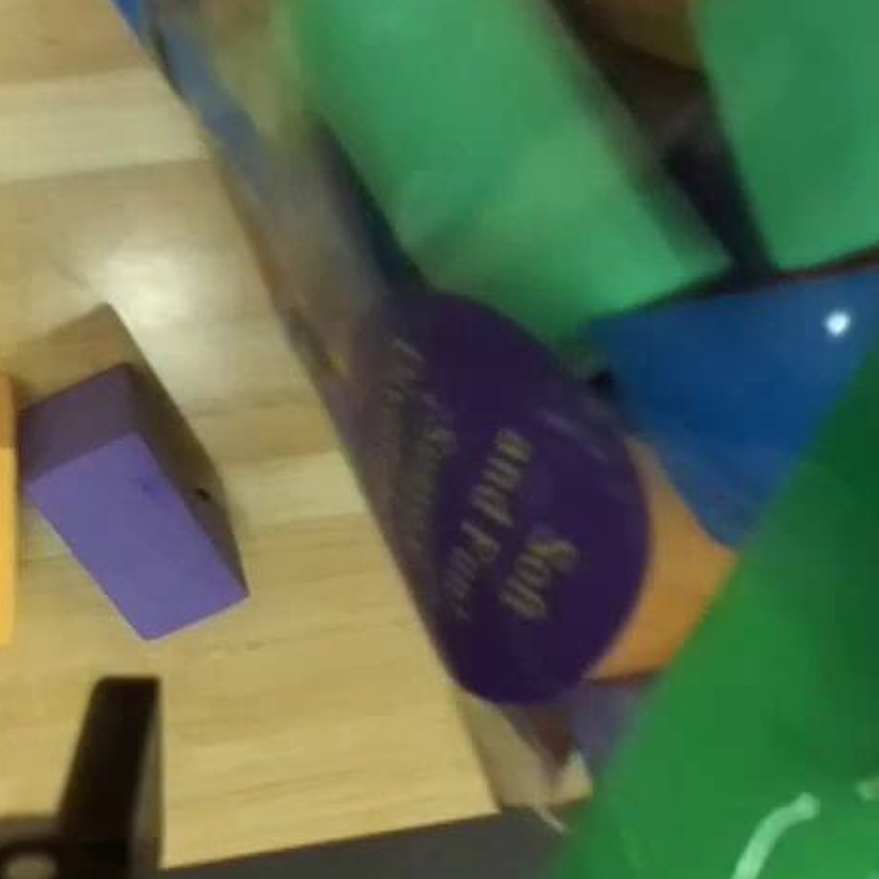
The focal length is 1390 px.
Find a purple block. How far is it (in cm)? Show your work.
Location: (116, 487)
Opposite edges: (69, 386), (184, 625)
Span in pixels = sqrt((184 - 69)^2 + (625 - 386)^2) = 265 px
True span: about 8.1 cm
Distance = focal length * true span / span in pixels = 1390 * 8.1 / 265 = 42.5 cm
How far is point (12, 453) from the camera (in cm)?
38.9
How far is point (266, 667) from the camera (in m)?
0.500
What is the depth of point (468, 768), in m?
0.554
